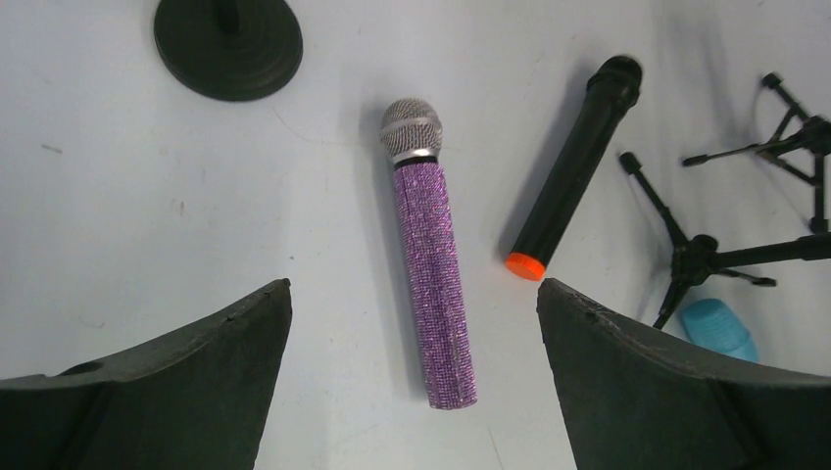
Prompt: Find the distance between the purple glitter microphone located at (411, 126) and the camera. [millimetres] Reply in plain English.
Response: From the lens, the purple glitter microphone located at (411, 126) is about 320 millimetres away.

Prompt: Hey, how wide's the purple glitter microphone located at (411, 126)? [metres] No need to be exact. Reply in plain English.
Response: The breadth of the purple glitter microphone located at (411, 126) is about 0.04 metres.

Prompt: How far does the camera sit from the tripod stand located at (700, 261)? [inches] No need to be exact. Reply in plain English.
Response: Relative to the camera, the tripod stand located at (700, 261) sits at a depth of 15 inches.

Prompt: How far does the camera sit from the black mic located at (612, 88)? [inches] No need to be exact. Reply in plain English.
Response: From where the picture was taken, the black mic located at (612, 88) is about 15 inches away.

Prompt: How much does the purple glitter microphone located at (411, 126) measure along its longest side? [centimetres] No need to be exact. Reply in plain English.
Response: Measured end to end, the purple glitter microphone located at (411, 126) is approximately 23 centimetres.

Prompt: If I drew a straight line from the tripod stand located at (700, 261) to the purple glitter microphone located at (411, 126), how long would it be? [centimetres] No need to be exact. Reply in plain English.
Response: The distance of the tripod stand located at (700, 261) from the purple glitter microphone located at (411, 126) is about 29 centimetres.

